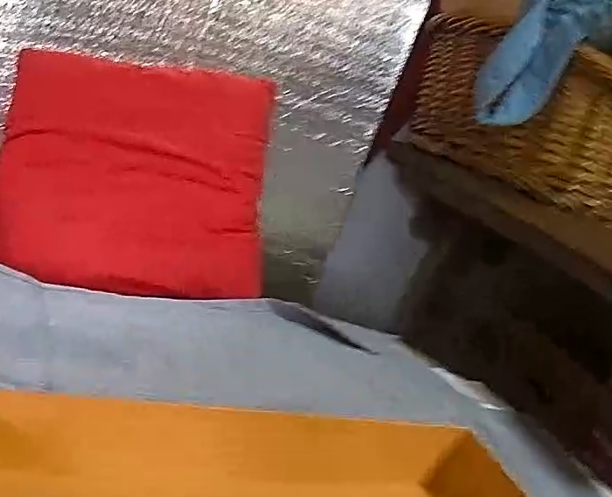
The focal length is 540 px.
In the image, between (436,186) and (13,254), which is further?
(436,186)

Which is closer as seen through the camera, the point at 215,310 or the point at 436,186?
the point at 215,310

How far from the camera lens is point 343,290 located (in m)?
1.11

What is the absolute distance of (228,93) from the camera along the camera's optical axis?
833 millimetres

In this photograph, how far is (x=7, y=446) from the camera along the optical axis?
0.27 meters

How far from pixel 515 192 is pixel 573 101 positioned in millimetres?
157

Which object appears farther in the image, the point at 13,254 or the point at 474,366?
the point at 474,366

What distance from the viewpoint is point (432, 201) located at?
1.08 m

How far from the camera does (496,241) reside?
3.657 feet

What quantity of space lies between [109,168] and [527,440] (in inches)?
24.89

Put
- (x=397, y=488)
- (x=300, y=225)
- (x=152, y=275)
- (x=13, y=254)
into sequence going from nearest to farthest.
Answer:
(x=397, y=488) < (x=13, y=254) < (x=152, y=275) < (x=300, y=225)

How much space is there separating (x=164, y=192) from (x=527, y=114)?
18.86 inches

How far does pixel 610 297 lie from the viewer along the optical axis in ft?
1.84

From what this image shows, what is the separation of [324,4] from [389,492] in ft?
2.54

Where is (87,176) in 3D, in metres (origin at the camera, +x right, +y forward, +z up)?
(-0.290, 0.684, 0.111)

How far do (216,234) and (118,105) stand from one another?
0.25 metres

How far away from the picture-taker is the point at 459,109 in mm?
720

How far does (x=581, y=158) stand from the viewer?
622mm

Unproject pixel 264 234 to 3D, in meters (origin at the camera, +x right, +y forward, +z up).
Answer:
(-0.074, 0.983, 0.027)

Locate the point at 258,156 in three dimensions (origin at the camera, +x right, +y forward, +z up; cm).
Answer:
(-7.3, 84.4, 14.9)

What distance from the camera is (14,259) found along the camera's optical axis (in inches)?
23.30

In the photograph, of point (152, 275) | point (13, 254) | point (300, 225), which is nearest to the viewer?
point (13, 254)

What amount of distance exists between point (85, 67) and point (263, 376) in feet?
1.83
